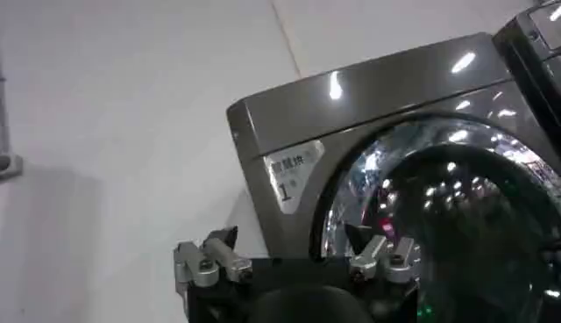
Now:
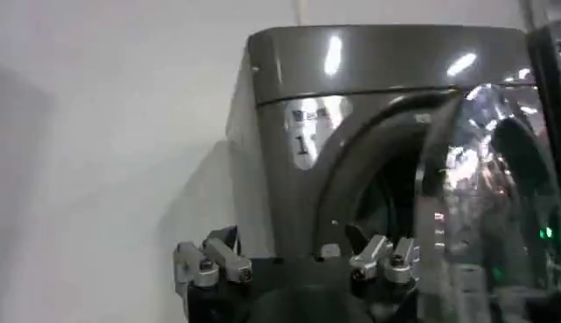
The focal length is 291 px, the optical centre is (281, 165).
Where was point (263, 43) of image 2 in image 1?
[238, 112]
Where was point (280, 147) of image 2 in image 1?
[268, 198]
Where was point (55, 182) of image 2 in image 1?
[109, 253]
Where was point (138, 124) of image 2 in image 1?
[170, 188]
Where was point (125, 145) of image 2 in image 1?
[161, 209]
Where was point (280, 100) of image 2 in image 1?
[260, 156]
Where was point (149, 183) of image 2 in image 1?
[186, 240]
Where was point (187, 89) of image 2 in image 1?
[206, 148]
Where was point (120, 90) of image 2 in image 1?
[150, 163]
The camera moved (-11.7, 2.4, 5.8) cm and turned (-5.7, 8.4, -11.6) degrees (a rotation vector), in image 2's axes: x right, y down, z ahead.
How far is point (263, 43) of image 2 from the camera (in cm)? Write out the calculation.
Same point in image 1: (238, 112)
Lens distortion: small
With the camera's turn undone = (238, 112) rotated by (5.7, -8.4, 11.6) degrees = (207, 67)
Shift in x = 207 − 263 = -56 px
Pixels from centre = 207 − 281 = -74 px
Depth = (focal length × move right − pixels from centre × move ahead) ÷ shift = (291 × (-11.7) − (-74) × 5.8) ÷ (-56) = (-3404.7 − (-429.2)) ÷ (-56) = -2975.5 ÷ (-56) = 53.1 cm
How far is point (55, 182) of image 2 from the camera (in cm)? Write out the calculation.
Same point in image 1: (109, 253)
Lens distortion: small
With the camera's turn undone = (109, 253) rotated by (5.7, -8.4, 11.6) degrees = (37, 186)
Shift in x = 37 − 55 = -18 px
Pixels from centre = 37 − 281 = -244 px
Depth = (focal length × move right − pixels from centre × move ahead) ÷ shift = (291 × (-11.7) − (-244) × 5.8) ÷ (-18) = (-3404.7 − (-1415.2)) ÷ (-18) = -1989.5 ÷ (-18) = 110.5 cm
